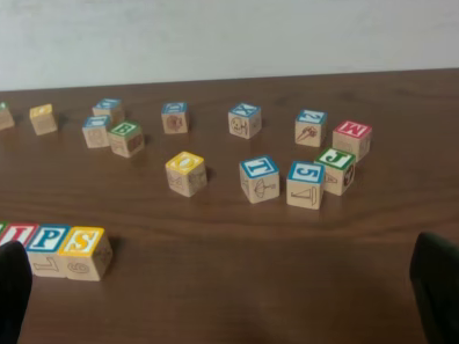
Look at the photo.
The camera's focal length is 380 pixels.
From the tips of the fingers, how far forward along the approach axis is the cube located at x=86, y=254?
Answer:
around 0.151 m
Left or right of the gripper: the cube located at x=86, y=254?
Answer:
left
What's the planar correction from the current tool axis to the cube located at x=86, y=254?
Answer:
left by 0.098 m, down by 0.131 m
